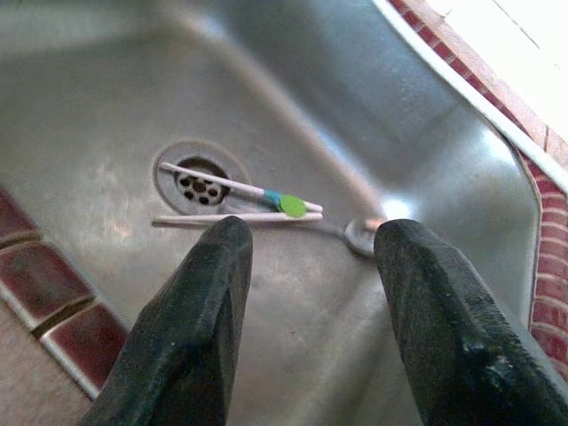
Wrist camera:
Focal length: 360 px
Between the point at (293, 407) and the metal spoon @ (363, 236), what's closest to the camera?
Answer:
The point at (293, 407) is nearer the lens.
